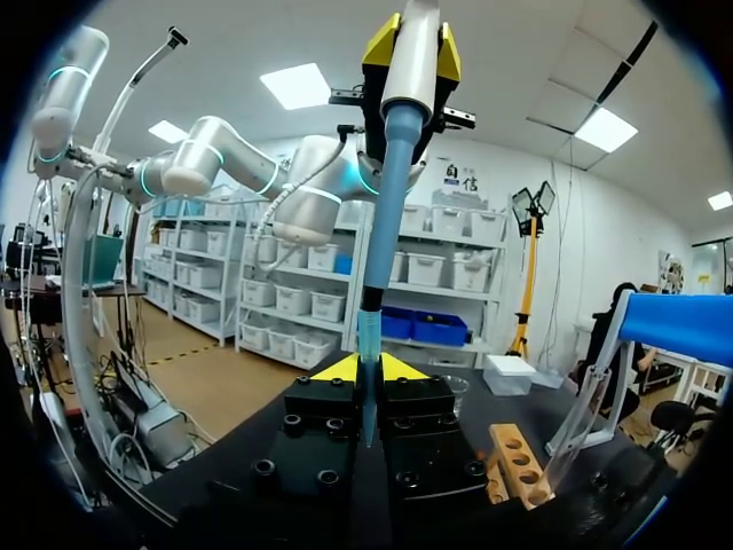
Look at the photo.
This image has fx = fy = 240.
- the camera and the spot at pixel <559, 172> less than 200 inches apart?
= yes
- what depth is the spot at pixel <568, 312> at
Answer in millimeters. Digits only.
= 1962
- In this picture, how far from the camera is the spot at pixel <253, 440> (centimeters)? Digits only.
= 23.8
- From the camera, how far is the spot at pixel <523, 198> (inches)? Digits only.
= 66.5
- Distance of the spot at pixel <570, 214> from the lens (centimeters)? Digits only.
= 202.0
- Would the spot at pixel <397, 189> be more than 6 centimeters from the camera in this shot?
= yes
